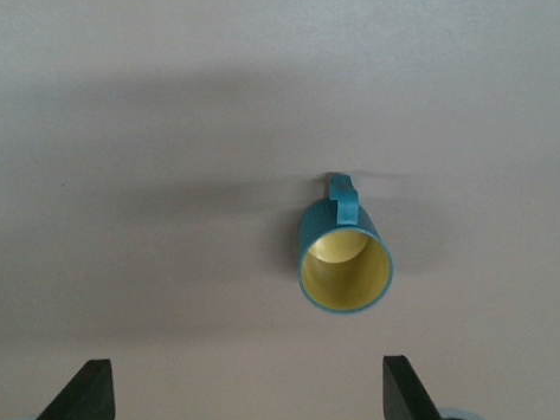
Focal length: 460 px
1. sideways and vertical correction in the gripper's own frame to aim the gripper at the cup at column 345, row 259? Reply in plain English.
You'd move 8.2 cm right and 4.5 cm down.
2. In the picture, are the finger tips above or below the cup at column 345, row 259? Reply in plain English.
The finger tips appear below the cup at column 345, row 259 in the picture.
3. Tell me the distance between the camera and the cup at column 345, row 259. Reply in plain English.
49.1 cm.
